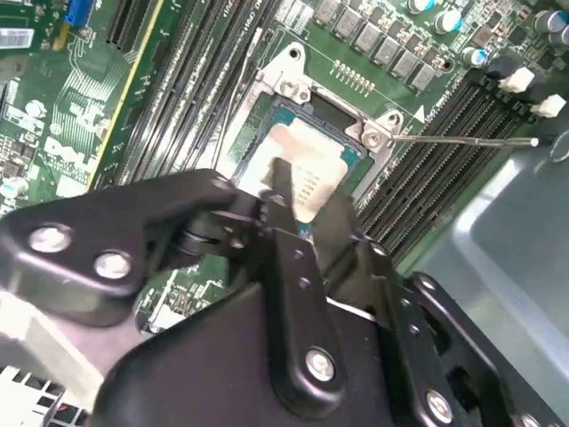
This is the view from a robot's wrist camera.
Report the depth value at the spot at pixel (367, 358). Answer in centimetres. The spot at pixel (367, 358) sits about 7.8 centimetres away.
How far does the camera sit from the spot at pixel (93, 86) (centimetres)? I'd estimate 16.3 centimetres.
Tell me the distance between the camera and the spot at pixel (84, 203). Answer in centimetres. 7.4 centimetres, roughly.
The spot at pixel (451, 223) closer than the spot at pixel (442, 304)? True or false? false
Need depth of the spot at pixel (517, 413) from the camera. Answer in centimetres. Roughly 8.0 centimetres.
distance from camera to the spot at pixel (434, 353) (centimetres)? Close to 8.1 centimetres.
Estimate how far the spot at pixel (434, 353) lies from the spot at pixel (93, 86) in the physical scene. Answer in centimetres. Approximately 17.4 centimetres.
